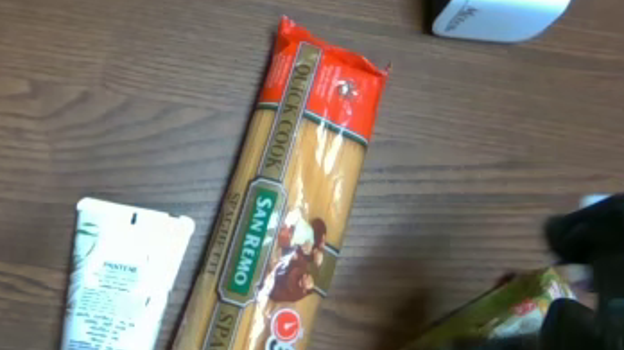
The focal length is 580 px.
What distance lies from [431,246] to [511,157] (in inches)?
3.90

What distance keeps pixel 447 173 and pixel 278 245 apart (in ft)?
0.52

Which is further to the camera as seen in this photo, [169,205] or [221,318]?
[169,205]

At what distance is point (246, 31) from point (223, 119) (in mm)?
71

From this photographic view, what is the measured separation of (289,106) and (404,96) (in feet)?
0.36

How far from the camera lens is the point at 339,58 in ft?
1.33

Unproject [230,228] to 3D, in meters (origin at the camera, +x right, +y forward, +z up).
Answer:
(-0.052, 0.369, -0.034)

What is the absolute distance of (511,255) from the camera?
0.46 metres

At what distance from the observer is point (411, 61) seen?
0.46 metres

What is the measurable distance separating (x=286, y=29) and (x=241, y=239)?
16.0 cm

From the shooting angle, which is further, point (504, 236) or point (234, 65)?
point (504, 236)

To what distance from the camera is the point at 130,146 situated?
1.271 feet

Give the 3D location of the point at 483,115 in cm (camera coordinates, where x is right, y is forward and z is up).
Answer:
(13.0, 47.0, 4.7)

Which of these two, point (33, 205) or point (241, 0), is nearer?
point (33, 205)

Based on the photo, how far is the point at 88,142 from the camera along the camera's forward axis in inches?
14.94

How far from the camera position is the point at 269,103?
39.0cm

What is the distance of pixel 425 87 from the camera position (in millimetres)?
461

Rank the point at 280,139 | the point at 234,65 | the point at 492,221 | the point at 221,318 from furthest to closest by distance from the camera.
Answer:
the point at 492,221 → the point at 234,65 → the point at 280,139 → the point at 221,318

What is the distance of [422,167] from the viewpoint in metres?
0.45

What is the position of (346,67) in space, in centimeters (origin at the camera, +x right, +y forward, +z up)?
(2.3, 40.5, 7.5)

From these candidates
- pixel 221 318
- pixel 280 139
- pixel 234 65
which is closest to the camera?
pixel 221 318

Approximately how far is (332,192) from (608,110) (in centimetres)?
26.4

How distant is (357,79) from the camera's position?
1.331ft
